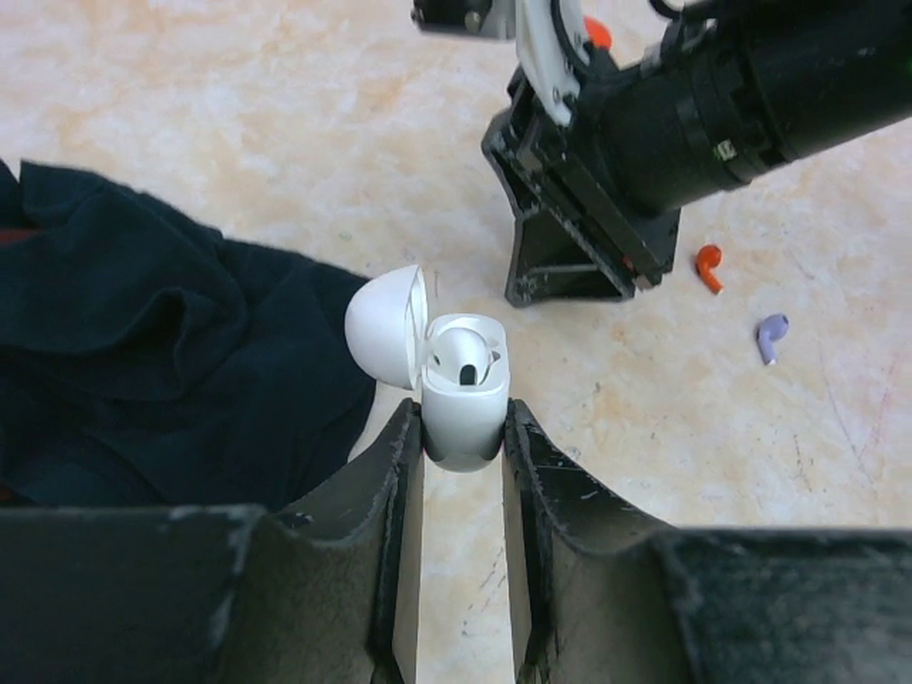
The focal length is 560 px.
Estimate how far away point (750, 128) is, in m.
0.181
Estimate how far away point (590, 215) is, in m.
0.230
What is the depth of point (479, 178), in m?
0.371
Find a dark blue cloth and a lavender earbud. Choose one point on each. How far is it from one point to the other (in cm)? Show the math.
Dark blue cloth: at (178, 369), depth ≈ 20.7 cm
Lavender earbud: at (771, 331), depth ≈ 33.4 cm
Difference in the image plane ≈ 29.3 cm
Depth difference = 33.4 - 20.7 = 12.7 cm
Distance = √(difference in the image plane² + depth difference²) = √(29.3² + 12.7²) = 31.9 cm
